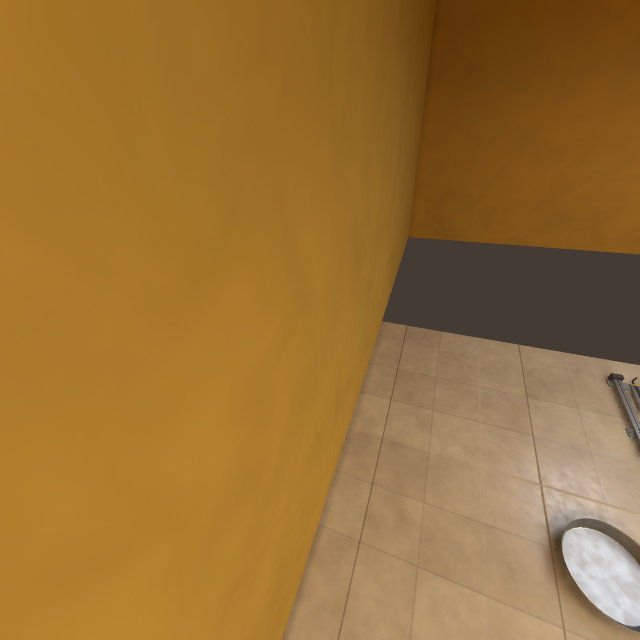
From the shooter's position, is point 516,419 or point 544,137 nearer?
point 516,419

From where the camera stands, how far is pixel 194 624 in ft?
2.11

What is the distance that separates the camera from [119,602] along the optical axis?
43.9cm

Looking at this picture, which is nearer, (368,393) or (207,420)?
(207,420)

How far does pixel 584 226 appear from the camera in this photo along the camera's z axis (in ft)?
11.09

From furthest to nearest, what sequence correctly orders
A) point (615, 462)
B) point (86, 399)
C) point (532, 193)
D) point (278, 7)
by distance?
point (532, 193)
point (615, 462)
point (278, 7)
point (86, 399)

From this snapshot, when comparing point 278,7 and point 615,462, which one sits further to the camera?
point 615,462

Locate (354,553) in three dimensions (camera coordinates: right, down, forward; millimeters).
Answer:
(191, 1291, 1594)

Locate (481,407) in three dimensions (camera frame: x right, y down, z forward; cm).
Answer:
(120.8, 65.4, 215.5)

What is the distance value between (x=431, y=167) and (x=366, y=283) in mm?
2588

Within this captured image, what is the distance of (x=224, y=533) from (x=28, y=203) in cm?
76.2

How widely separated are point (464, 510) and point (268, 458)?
1.48 m

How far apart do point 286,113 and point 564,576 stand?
7.628 feet

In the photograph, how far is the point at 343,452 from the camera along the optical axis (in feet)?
6.58

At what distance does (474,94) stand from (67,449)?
160.68 inches

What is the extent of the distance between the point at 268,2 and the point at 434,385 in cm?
235.3

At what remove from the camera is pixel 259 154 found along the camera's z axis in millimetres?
575

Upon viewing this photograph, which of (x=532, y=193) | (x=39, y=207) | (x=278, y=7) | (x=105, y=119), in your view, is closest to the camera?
(x=39, y=207)

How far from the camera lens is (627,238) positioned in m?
3.31

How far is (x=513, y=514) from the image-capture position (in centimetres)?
165.5

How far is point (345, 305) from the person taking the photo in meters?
1.43

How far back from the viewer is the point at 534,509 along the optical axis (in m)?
1.66

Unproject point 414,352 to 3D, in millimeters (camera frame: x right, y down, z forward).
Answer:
(854, 294, 2605)
